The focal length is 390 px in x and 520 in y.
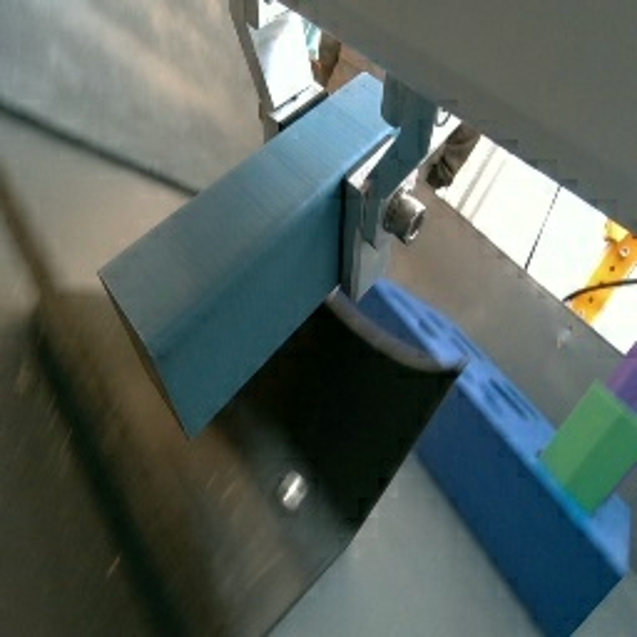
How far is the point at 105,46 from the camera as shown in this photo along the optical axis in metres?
0.288

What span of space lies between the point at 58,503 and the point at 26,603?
2.0 centimetres

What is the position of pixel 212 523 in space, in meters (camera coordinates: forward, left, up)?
(0.119, 0.030, -0.047)

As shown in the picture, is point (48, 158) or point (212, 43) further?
point (212, 43)

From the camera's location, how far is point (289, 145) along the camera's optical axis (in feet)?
0.389

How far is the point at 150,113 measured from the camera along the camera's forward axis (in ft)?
1.042

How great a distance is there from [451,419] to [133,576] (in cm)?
21.5

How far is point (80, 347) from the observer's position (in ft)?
0.451

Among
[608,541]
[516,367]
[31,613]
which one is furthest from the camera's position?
[516,367]

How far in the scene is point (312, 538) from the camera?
142 millimetres

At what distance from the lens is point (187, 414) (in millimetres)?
105

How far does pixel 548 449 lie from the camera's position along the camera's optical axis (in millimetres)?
253

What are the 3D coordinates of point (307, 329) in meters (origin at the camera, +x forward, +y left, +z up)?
(0.171, 0.002, -0.004)

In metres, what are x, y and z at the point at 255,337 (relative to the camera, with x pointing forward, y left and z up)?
(0.114, 0.016, -0.004)

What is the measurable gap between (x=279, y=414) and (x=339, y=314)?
0.146ft

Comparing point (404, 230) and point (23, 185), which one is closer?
point (404, 230)

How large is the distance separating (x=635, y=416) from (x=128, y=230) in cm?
31.1

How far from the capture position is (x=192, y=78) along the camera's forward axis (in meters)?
0.363

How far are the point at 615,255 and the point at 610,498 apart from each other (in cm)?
30.8

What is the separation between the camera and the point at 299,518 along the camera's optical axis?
144mm

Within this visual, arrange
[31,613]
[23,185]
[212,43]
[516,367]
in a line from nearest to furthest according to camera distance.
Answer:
1. [31,613]
2. [23,185]
3. [212,43]
4. [516,367]

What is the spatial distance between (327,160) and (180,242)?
0.152 feet

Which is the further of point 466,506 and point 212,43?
point 212,43
